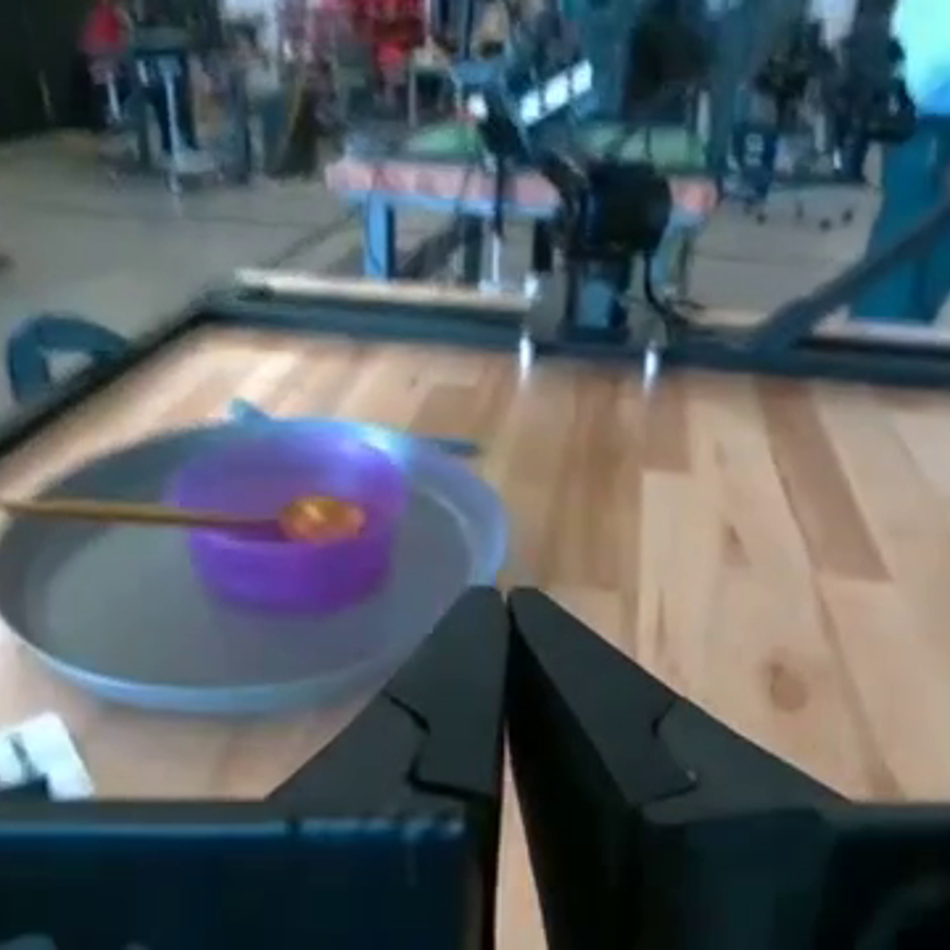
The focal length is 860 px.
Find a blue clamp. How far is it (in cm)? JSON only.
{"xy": [54, 333], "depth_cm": 67.7}
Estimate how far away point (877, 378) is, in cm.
72.3
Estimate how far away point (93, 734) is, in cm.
34.8
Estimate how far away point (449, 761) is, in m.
0.06
